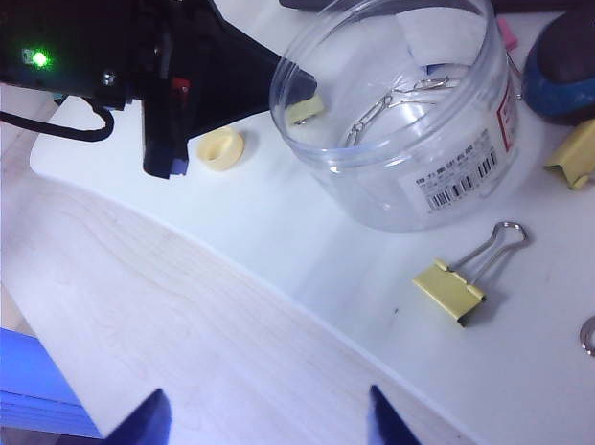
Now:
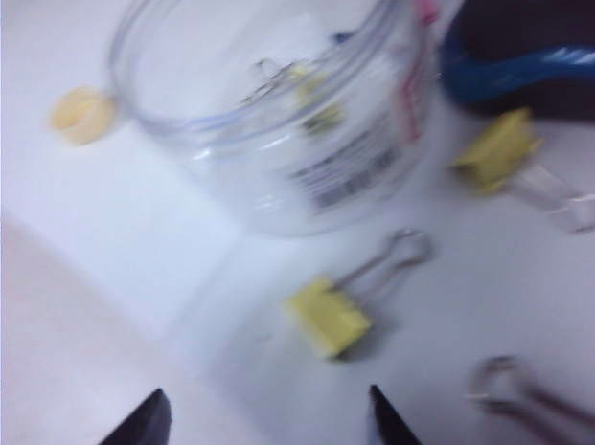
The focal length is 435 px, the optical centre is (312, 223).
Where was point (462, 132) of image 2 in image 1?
[548, 138]
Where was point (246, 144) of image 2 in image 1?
[382, 164]
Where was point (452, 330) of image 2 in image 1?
[554, 297]
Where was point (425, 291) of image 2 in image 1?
[528, 268]
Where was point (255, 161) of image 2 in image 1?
[387, 175]
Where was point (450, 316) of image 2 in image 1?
[551, 286]
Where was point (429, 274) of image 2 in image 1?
[530, 254]
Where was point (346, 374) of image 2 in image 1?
[466, 336]
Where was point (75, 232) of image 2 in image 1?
[228, 242]
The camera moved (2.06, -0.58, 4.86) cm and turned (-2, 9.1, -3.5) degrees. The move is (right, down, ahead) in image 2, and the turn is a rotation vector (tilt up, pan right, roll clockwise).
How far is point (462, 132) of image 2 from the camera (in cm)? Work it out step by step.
Match in image 1: (548, 138)
Lens distortion: small
With the camera's turn undone = (548, 138) rotated by (2, -9.1, 3.5) degrees = (471, 140)
Shift in x = 471 - 462 = 9 px, too small to triangulate
Depth by eye: about 16.7 cm
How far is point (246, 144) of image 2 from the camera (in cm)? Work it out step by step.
Match in image 1: (382, 164)
Lens distortion: small
With the camera's turn undone = (382, 164) rotated by (2, -9.1, 3.5) degrees = (316, 152)
Shift in x = 316 - 246 = 70 px
Pixels from centre = 316 - 312 = 4 px
Depth = (focal length * move right - pixels from centre * move ahead) / shift = (435 * 2.06 - 4 * 4.86) / 70 = (896.1 - 19.44) / 70 = 876.66 / 70 = 12.5 cm
